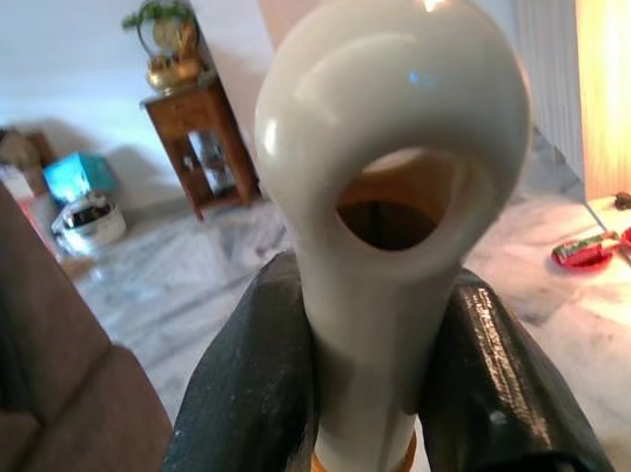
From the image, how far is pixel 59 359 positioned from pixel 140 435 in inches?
8.31

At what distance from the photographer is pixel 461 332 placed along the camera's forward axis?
7.0 centimetres

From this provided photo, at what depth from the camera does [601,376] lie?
1020 millimetres

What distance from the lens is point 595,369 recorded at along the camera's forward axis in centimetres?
103.9

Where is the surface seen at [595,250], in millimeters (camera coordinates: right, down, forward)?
(780, 41, 1309)

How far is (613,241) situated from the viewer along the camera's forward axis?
1.324 metres

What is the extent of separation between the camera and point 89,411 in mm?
793

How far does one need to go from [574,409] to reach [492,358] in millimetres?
13

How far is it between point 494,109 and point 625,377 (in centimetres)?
117.3

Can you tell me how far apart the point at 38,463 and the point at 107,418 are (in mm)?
111

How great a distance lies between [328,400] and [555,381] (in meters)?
0.035

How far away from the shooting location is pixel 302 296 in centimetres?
7.0

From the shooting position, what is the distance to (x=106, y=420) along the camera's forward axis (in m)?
0.810

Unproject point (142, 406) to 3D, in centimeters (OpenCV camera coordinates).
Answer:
(-31.7, 31.5, 89.0)

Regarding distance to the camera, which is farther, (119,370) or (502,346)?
(119,370)

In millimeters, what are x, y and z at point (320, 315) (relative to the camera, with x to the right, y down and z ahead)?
(1, 11, 66)

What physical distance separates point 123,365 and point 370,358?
89.9cm

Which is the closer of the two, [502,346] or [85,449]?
[502,346]

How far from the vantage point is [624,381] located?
0.989 meters

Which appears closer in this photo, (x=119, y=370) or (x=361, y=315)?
(x=361, y=315)

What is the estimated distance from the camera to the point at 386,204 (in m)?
0.065
